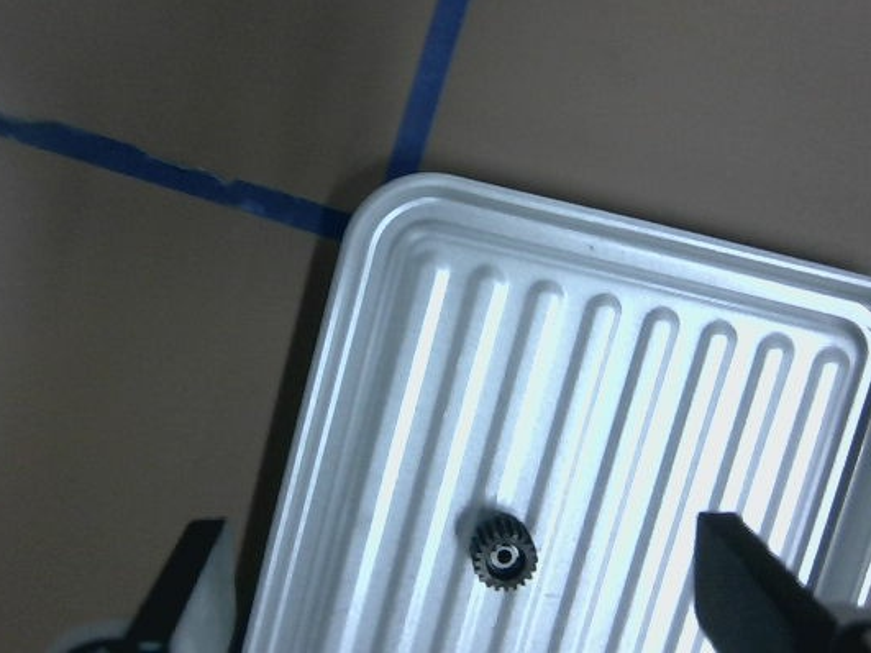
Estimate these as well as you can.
<question>The small black bearing gear seen at (x=502, y=545), left or right of the fingertips, and how much?</question>
<answer>Right: 0.7 inches</answer>
<question>What is the forward (approach-axis) distance from the jaw tips to the small black bearing gear seen at (x=502, y=545)?</question>
<answer>2.9 inches</answer>
